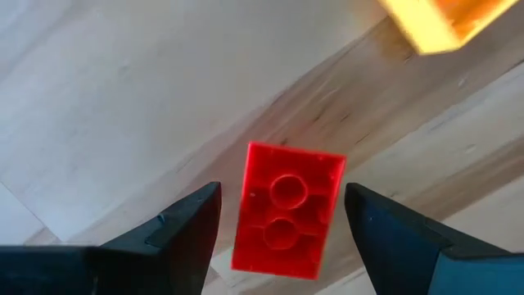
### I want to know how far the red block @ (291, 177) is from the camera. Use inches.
3.6in

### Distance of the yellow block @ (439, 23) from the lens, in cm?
7.7cm

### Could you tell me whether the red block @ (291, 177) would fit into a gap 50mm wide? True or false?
true

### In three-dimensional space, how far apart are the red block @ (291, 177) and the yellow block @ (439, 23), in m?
0.064m

